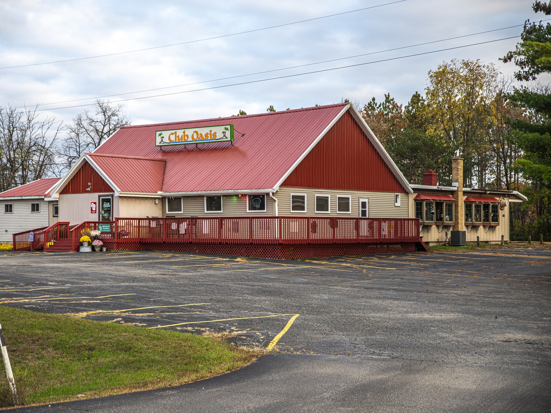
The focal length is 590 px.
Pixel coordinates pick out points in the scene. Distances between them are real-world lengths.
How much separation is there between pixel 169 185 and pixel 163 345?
25.0 metres

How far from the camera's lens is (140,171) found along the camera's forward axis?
3414cm

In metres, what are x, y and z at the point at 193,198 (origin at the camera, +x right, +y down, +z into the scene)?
(-4.58, -0.46, 32.53)

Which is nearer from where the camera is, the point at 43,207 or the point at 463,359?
the point at 463,359

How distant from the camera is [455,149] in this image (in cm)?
5395

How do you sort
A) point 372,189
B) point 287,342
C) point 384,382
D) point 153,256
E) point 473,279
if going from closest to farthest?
point 384,382 < point 287,342 < point 473,279 < point 153,256 < point 372,189

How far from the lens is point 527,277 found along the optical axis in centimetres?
2064

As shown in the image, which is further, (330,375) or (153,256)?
(153,256)

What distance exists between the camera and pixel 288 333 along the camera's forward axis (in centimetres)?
1049

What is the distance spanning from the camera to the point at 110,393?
709 cm

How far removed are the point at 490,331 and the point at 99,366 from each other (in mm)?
6870

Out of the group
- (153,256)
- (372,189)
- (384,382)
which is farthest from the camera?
(372,189)

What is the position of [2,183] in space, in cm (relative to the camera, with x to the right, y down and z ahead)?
(-2641, -222, 5608)

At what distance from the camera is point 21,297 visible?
13.8 m

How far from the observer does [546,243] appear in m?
45.3

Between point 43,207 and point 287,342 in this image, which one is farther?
point 43,207

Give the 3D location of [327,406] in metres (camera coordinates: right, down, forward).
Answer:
(0.57, 2.21, 6.50)

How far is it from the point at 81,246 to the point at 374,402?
26323 mm

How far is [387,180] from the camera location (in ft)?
119

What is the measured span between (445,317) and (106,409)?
7817mm

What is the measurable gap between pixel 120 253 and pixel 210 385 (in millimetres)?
22461

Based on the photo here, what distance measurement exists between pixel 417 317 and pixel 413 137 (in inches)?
1632

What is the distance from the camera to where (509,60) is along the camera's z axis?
131 feet
